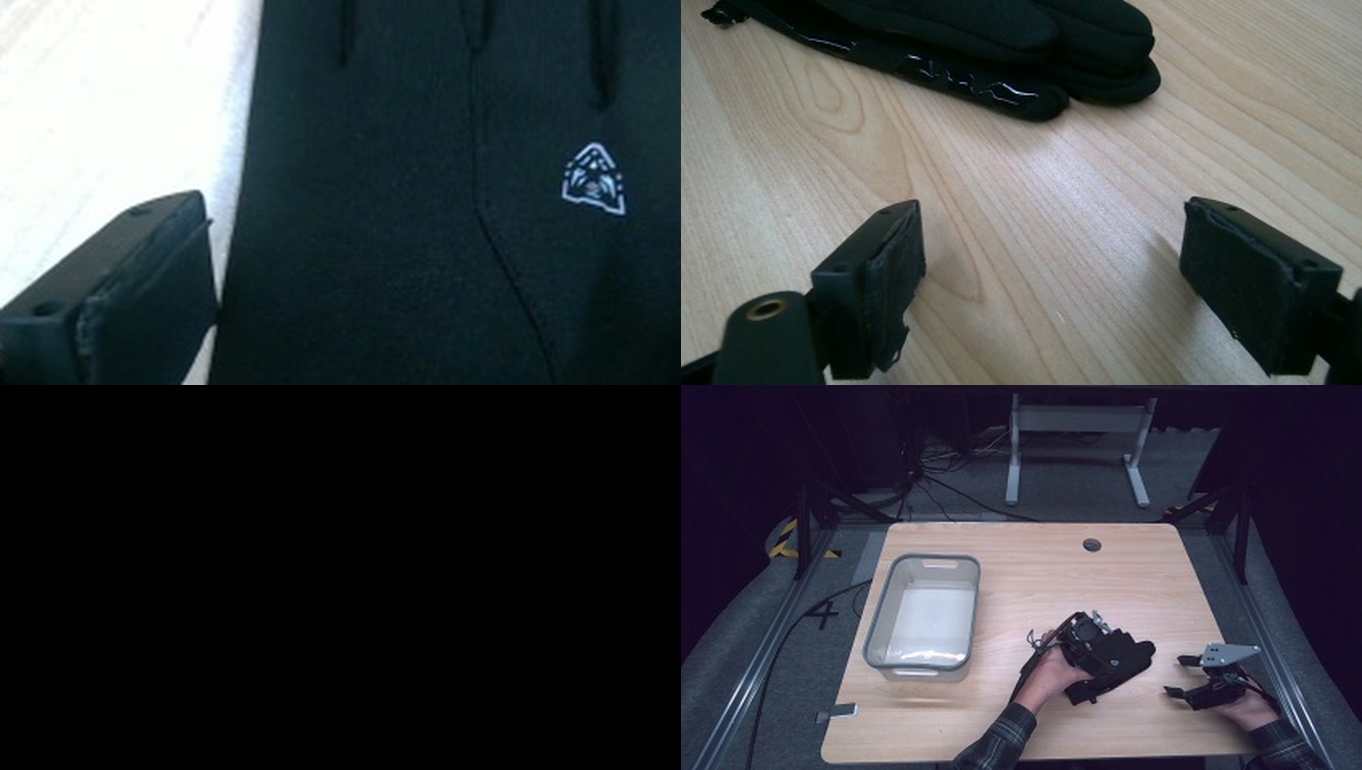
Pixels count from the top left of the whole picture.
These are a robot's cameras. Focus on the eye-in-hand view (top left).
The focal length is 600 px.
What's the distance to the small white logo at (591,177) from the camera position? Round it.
5 in
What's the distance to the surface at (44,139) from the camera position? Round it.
5 in
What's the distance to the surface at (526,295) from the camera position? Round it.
4 in
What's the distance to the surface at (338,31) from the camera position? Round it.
6 in
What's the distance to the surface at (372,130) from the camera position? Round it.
5 in
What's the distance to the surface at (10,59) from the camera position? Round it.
6 in
